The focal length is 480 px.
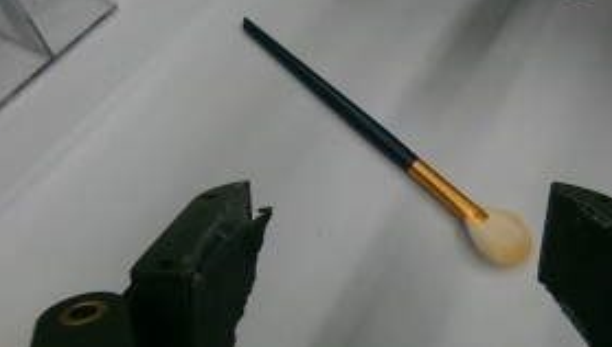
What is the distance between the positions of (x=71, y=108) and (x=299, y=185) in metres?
0.100

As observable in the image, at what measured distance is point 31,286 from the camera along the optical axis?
170 mm

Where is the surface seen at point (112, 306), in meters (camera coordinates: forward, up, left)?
(0.071, -0.019, 0.027)

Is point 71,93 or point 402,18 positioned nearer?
point 71,93

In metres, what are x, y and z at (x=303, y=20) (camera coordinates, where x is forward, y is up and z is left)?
(0.234, 0.074, 0.000)

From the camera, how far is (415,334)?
160 millimetres

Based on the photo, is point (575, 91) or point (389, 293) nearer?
point (389, 293)

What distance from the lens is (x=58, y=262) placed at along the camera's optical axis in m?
0.174

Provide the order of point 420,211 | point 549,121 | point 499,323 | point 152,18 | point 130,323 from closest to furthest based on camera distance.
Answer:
point 130,323
point 499,323
point 420,211
point 549,121
point 152,18

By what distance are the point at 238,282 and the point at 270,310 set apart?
0.267ft

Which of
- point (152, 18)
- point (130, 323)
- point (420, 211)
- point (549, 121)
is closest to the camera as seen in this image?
point (130, 323)

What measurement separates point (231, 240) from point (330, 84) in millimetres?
135

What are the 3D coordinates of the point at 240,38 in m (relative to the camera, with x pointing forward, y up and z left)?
(0.227, 0.063, 0.030)

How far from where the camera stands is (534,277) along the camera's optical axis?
16.9 centimetres

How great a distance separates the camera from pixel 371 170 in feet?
0.629

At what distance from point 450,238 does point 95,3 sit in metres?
0.195

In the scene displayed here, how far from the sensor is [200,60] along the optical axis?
0.723 feet

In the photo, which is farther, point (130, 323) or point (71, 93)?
point (71, 93)

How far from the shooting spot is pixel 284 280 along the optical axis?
17.0 cm

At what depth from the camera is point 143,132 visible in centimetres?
20.1

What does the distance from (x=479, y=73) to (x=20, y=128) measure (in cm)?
19.7

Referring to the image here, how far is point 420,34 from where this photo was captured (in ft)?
0.755
